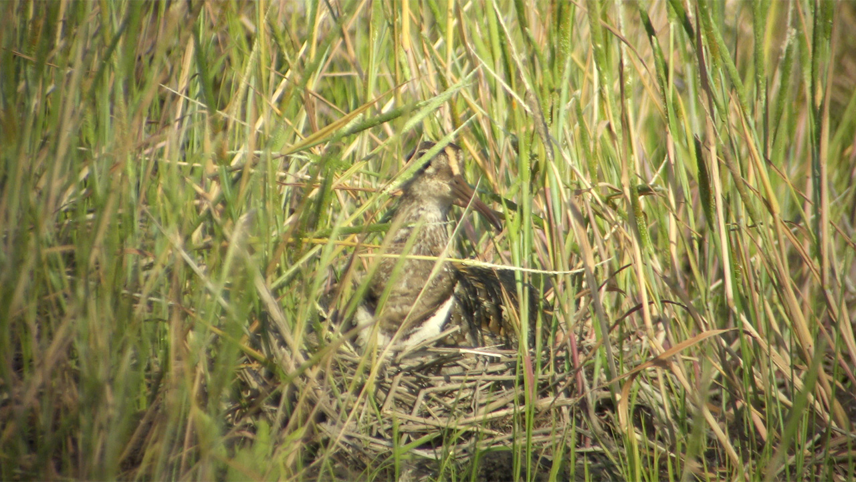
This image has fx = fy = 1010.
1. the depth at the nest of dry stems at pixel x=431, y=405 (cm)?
Approximately 62.7 cm.
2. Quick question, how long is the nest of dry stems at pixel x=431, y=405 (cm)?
Somewhere around 19.9 cm.
